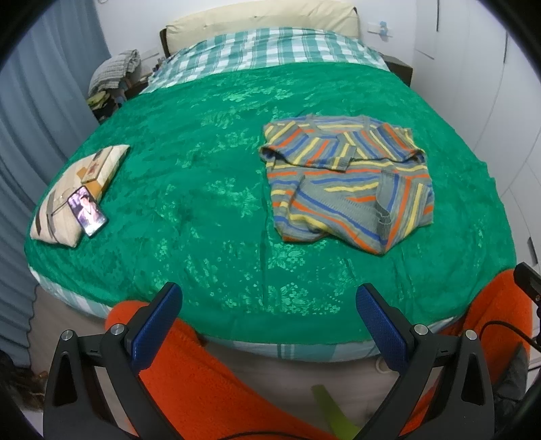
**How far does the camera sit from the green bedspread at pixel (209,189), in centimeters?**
Roughly 42.6 cm from the viewpoint.

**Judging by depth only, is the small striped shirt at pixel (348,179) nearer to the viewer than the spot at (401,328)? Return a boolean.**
false

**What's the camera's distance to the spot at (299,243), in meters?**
0.335 m or so.

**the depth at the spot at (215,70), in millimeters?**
Depth: 1068 mm.

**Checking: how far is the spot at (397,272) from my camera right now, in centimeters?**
About 28.9 cm.

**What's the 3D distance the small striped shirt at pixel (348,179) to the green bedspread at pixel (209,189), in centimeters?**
Around 28.9 cm.

